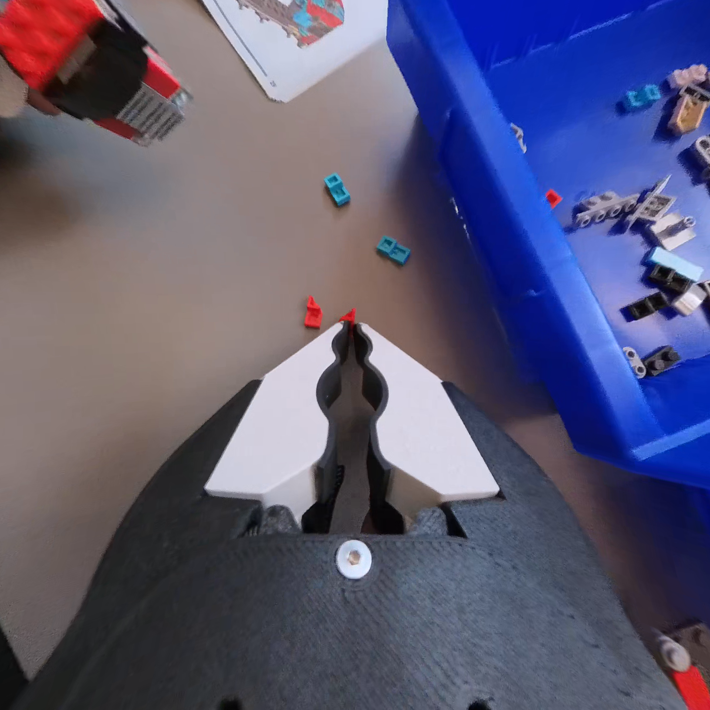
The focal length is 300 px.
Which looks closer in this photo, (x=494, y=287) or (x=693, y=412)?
(x=693, y=412)

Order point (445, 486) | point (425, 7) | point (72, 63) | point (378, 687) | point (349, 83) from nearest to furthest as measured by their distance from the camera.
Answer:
point (378, 687) → point (445, 486) → point (72, 63) → point (425, 7) → point (349, 83)

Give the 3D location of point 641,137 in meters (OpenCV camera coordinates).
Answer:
(0.152, -0.115, 0.158)

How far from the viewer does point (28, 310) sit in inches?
6.37

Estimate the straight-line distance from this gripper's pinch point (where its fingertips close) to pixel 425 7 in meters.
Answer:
0.128

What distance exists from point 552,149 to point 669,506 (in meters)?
0.187

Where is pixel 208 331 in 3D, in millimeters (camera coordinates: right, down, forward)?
(-78, -12, 158)

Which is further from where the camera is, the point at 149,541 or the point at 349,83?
the point at 349,83

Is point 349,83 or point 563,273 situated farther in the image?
point 349,83

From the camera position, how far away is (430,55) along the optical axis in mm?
114

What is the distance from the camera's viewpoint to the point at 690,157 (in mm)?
155

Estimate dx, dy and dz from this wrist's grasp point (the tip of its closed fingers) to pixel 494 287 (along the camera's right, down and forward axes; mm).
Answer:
(74, -20, 1)

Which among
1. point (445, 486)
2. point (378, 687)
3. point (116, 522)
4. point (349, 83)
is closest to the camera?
point (378, 687)

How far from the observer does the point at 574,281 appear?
100mm

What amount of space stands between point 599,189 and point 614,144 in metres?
0.027

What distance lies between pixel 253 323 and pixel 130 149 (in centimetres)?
12.7

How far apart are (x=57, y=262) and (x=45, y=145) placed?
7.2cm

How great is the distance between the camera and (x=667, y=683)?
42mm

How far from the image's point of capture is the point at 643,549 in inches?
5.42

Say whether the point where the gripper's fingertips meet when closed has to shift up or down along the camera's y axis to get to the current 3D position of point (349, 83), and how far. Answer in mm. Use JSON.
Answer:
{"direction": "up", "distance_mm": 141}

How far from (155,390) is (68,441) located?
5.0 centimetres

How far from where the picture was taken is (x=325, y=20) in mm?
175

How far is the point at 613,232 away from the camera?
154mm

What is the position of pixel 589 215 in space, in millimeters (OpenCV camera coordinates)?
(116, -69, 147)

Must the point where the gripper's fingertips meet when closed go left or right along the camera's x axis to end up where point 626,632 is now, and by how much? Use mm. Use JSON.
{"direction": "right", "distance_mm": 44}

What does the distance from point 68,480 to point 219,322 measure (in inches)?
4.28

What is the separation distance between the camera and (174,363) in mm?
156
